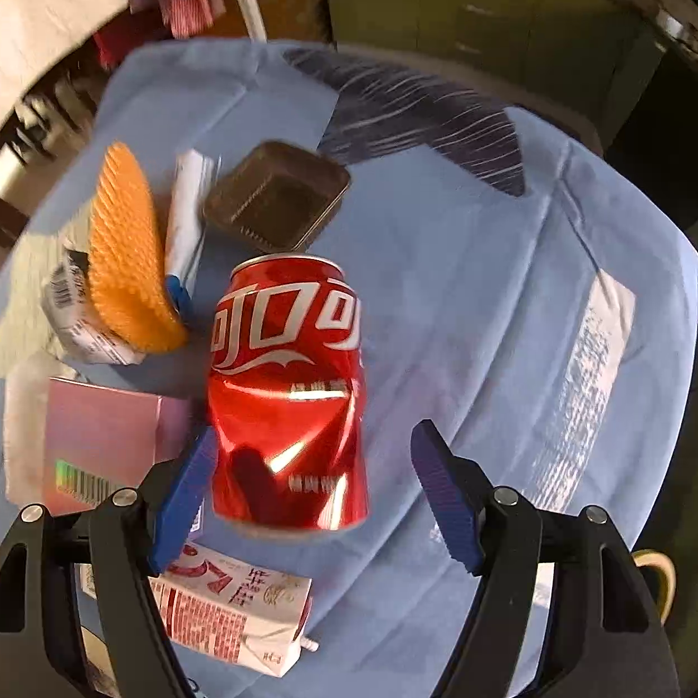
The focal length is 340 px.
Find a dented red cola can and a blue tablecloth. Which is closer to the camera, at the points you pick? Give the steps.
Dented red cola can: at (288, 392), depth ≈ 11.6 cm
Blue tablecloth: at (469, 322), depth ≈ 17.0 cm
Comparison: 11.6 < 17.0
Closer: dented red cola can
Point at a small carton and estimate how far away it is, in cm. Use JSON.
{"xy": [235, 606], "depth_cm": 11.1}
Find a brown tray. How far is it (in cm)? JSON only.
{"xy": [277, 197], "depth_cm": 17.7}
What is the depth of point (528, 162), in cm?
17.4
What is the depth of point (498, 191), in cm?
18.1
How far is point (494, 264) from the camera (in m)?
0.174
